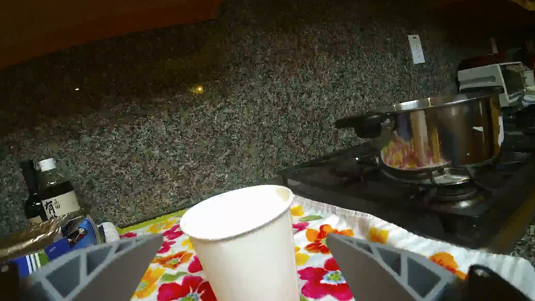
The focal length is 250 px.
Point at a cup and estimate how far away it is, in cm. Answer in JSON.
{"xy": [245, 270], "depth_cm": 15.1}
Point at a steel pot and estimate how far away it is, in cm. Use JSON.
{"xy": [442, 134], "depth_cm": 27.6}
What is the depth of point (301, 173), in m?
0.593
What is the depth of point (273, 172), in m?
0.720
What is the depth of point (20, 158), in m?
0.519
